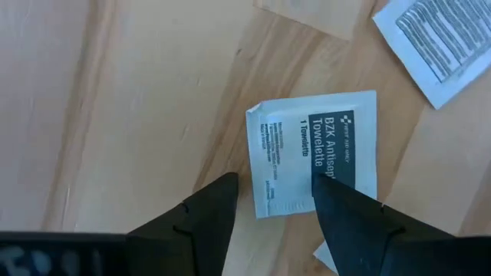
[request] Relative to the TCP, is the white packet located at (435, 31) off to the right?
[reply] yes
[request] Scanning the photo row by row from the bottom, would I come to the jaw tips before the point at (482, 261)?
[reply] no
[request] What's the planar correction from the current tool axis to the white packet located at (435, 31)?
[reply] right by 6.6 cm, then up by 6.3 cm
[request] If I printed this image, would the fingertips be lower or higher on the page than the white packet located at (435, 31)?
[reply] lower
